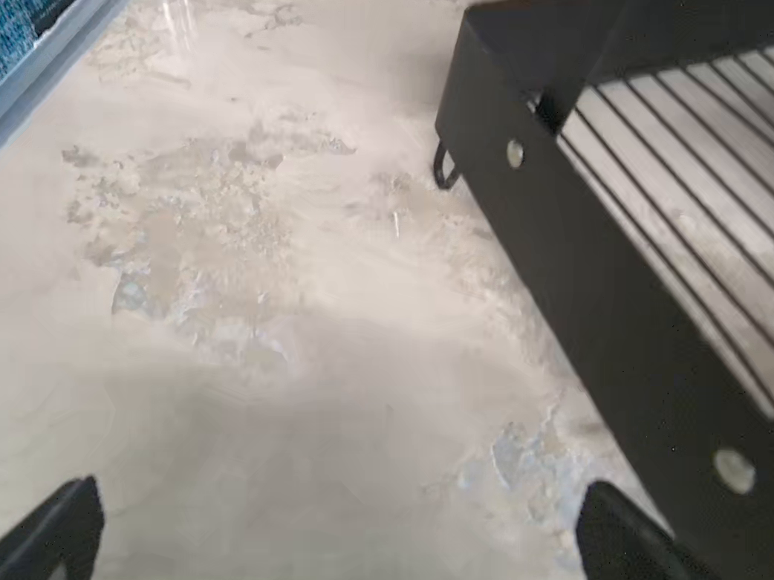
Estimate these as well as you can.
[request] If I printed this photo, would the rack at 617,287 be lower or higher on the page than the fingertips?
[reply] Higher
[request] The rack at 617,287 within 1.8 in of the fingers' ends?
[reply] No
